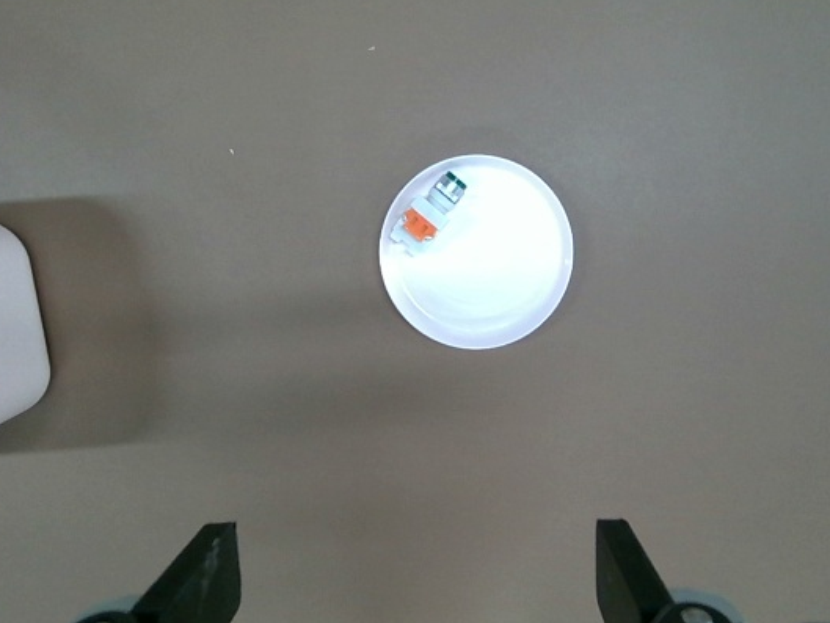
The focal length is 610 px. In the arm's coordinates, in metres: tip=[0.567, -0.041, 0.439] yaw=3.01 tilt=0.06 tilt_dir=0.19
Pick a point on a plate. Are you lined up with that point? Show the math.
Plate: pixel (490, 276)
Spot straight below the gripper: (467, 311)
Offset right in the picture ≈ 0.023 m
Offset up in the picture ≈ 0.034 m
Picture right, in the arm's axes = (cos(yaw), sin(yaw)) = (cos(3.01), sin(3.01)) = (-0.991, 0.131)
Picture up, in the arm's axes = (-sin(yaw), cos(yaw)) = (-0.131, -0.991)
Move = offset right × picture right + offset up × picture up = 0.023 × (-0.991, 0.131) + 0.034 × (-0.131, -0.991) = (-0.027, -0.031) m
Goal = tip + move = (0.567, -0.041) + (-0.027, -0.031) = (0.540, -0.072) m
Distance to move = √((-0.027)² + (-0.031)²) = 0.041 m
Lined up (within 0.02 m)? 0.041 ≥ 0.02, so no
